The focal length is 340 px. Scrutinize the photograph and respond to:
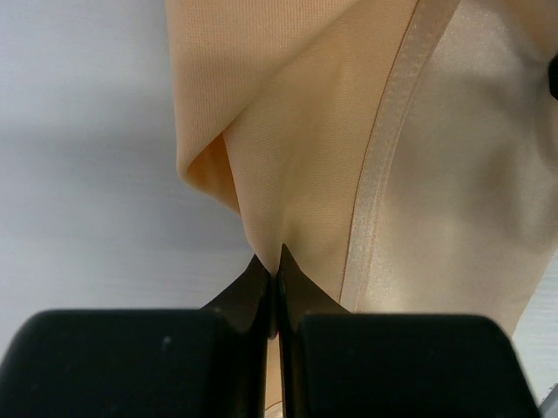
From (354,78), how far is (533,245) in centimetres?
11.7

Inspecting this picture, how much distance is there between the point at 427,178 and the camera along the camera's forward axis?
140mm

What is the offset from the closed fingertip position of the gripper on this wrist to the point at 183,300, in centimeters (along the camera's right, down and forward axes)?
(-4.3, 2.5, 1.6)

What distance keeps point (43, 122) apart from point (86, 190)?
2.9 centimetres

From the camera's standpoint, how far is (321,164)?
13.2 centimetres

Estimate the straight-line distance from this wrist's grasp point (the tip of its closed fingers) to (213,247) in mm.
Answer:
26

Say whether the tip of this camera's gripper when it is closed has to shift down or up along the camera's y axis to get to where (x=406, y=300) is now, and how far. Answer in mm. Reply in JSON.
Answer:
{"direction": "down", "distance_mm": 25}

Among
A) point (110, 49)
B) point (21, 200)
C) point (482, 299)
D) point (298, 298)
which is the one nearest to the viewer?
point (298, 298)

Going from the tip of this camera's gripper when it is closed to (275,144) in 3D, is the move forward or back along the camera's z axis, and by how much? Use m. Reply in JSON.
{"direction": "back", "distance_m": 0.030}

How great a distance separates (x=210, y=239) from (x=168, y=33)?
81mm

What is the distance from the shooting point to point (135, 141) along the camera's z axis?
5.06 inches

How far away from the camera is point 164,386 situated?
1.20 inches

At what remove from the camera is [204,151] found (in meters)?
0.12

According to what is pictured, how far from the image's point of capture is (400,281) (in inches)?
6.30

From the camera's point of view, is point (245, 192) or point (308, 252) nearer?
point (245, 192)

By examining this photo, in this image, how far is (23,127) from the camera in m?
0.12

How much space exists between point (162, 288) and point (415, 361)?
5.82 inches

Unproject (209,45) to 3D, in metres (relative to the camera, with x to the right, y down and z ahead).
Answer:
(-0.021, -0.050, 0.103)

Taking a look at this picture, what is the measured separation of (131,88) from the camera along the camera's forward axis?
4.72 inches

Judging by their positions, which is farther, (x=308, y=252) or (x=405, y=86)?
(x=308, y=252)

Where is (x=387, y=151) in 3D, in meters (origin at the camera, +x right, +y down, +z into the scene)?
(0.042, -0.023, 0.132)

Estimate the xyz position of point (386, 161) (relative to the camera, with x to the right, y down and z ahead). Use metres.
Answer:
(0.042, -0.019, 0.134)

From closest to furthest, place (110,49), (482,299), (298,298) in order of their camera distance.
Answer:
(298,298) → (110,49) → (482,299)

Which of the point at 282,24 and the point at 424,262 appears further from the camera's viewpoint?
the point at 424,262

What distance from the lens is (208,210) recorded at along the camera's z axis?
0.14 metres

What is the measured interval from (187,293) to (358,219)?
0.09 m

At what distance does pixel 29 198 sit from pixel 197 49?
0.09 metres
